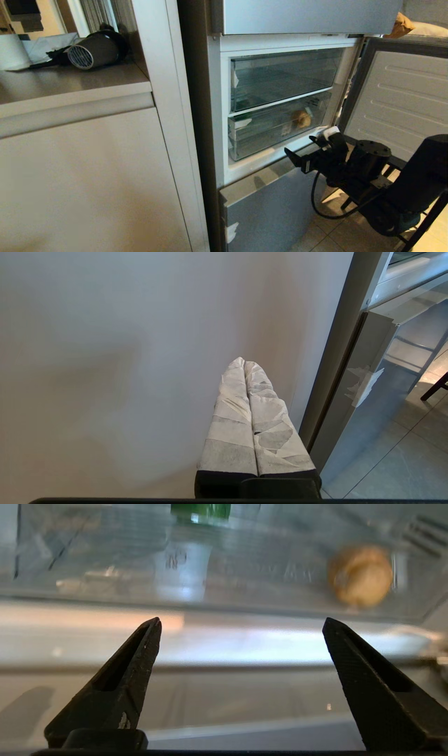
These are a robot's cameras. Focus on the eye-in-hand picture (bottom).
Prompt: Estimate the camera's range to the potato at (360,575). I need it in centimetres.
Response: 24.5 cm

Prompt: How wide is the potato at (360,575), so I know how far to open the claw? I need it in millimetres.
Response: 74 mm

